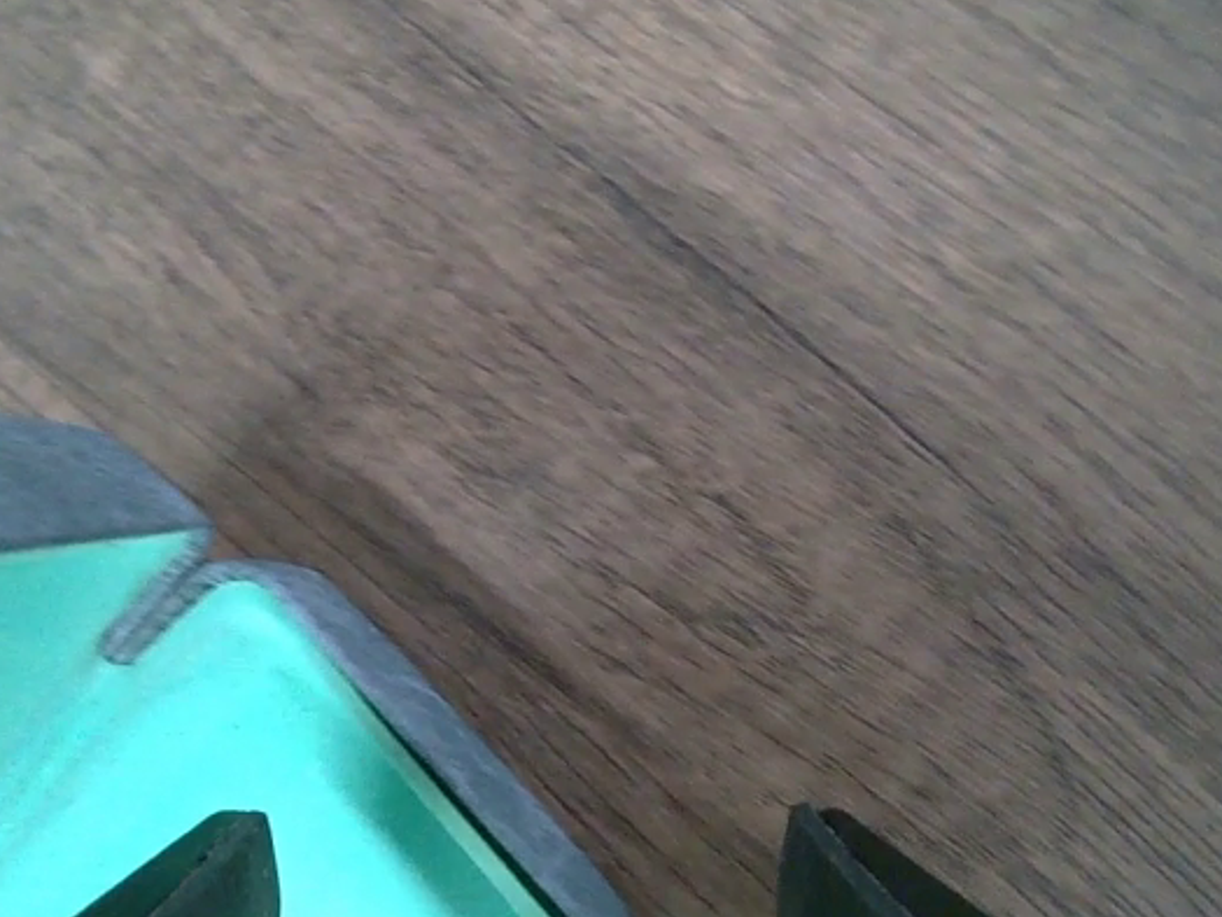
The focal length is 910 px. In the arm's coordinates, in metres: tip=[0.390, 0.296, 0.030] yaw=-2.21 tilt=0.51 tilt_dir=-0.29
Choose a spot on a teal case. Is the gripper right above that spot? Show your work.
Teal case: at (434, 894)
Where the gripper would land: (531, 853)
Gap right in the picture ≈ -0.013 m
Gap up in the picture ≈ -0.007 m
Picture right, in the arm's axes = (cos(yaw), sin(yaw)) = (cos(-2.21), sin(-2.21)) = (-0.597, -0.803)
Picture up, in the arm's axes = (-sin(yaw), cos(yaw)) = (0.803, -0.597)
Move = gap right × picture right + gap up × picture up = -0.013 × (-0.597, -0.803) + (-0.007) × (0.803, -0.597) = (0.002, 0.015) m
New position = tip + move = (0.390, 0.296) + (0.002, 0.015) = (0.392, 0.311) m
Length of the move = √(0.002² + 0.015²) = 0.015 m
Lined up (within 0.02 m)? 0.015 < 0.02, so yes
